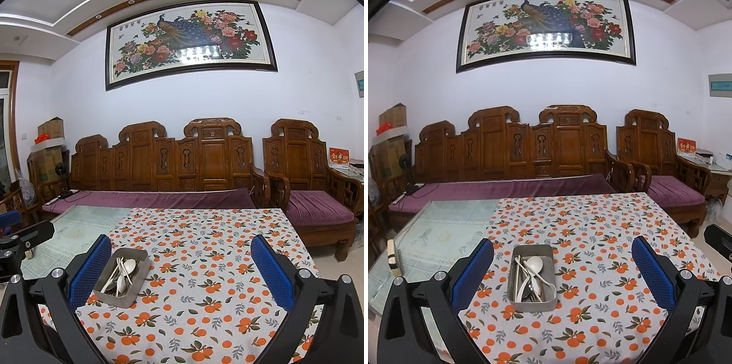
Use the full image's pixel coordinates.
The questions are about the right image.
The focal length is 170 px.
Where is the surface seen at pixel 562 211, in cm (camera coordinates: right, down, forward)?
(5.6, 13.6, 79.2)

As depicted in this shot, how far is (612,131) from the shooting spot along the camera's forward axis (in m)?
1.530

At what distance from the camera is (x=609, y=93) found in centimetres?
141.1

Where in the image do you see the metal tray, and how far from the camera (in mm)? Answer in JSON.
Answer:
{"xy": [532, 276], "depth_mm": 424}

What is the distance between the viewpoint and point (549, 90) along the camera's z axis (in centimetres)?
143.1

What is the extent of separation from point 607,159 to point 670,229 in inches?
38.27

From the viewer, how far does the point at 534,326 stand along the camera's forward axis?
298 millimetres

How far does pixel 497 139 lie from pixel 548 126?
1.569 feet

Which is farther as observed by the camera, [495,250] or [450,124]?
[450,124]

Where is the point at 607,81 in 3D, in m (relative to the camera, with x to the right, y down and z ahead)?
(0.521, -0.963, 1.372)

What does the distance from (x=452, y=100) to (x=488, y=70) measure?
0.480 m

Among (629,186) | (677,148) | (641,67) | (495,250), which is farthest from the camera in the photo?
(677,148)

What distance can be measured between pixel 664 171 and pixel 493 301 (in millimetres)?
1795

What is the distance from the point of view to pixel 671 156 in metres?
1.467

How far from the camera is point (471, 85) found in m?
1.402

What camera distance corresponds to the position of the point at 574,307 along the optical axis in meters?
0.345

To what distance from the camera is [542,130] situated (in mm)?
1510

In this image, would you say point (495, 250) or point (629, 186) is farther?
point (629, 186)

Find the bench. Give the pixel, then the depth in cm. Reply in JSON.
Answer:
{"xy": [573, 185], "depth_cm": 135.0}
